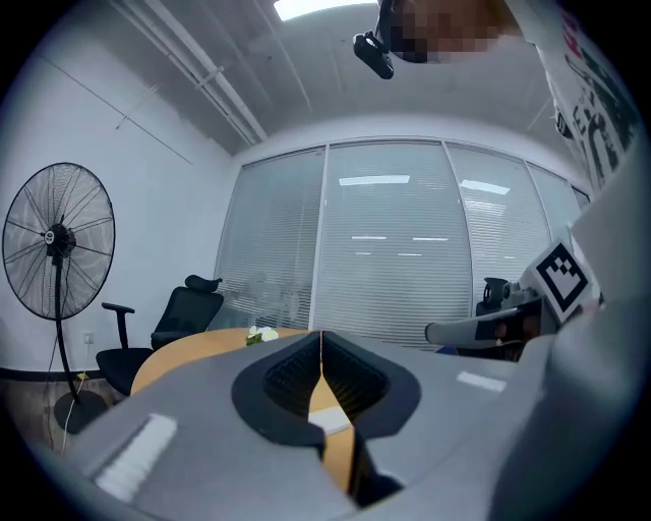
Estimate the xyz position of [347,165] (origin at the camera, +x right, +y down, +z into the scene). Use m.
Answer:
(0.225, -0.829, 1.229)

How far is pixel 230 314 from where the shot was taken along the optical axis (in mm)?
1239

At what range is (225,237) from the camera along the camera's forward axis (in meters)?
1.43

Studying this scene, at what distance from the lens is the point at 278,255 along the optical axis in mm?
1225

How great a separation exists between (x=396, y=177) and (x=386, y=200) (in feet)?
0.82

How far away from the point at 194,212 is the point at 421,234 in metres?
2.04

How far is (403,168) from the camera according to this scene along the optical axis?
3.570ft

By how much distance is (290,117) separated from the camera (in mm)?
1590

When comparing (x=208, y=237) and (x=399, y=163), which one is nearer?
(x=399, y=163)

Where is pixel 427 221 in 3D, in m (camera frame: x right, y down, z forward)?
(0.764, -0.270, 0.965)

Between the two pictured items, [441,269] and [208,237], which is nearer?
[441,269]

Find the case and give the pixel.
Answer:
[330, 418]

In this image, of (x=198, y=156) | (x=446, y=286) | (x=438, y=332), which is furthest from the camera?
(x=198, y=156)

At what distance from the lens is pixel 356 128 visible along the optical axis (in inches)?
50.45

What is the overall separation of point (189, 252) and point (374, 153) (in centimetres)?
197.7

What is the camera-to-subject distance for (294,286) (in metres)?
1.14

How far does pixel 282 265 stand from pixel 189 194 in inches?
48.57

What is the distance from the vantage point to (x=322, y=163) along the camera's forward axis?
1.30 meters
